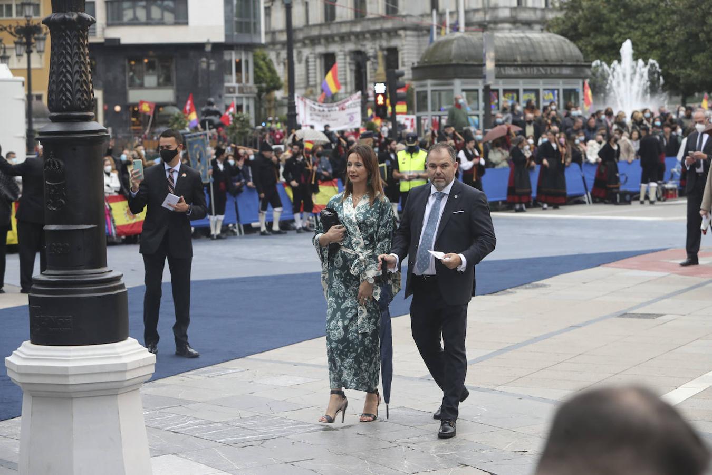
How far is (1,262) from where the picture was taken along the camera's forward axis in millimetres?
14062

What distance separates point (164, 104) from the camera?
67.6m

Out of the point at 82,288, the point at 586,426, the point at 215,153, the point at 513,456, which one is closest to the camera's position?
the point at 586,426

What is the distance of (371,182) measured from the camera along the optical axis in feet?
23.6

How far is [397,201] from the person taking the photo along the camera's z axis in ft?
70.1

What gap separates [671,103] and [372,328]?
232 feet

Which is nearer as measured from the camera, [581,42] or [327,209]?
[327,209]

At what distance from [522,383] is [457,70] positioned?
24.9 meters

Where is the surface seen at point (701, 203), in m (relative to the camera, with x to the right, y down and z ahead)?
(4.22, -0.42, 13.98)

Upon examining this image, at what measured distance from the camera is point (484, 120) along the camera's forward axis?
1137 inches

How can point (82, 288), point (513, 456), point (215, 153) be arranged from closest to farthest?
point (82, 288) → point (513, 456) → point (215, 153)

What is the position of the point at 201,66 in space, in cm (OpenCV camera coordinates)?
(-894, -988, 6619)

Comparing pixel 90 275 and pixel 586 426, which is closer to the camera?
pixel 586 426

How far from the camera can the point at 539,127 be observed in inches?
1099

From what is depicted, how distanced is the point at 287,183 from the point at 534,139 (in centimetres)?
780

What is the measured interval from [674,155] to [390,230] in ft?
74.9

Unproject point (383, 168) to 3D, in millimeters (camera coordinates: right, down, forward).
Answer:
(497, -1270, 20922)

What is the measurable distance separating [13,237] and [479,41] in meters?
19.0

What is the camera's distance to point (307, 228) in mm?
22328

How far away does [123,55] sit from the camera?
66562 millimetres

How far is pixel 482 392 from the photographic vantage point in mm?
7832

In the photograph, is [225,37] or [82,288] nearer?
[82,288]

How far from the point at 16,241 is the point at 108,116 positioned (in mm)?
48915
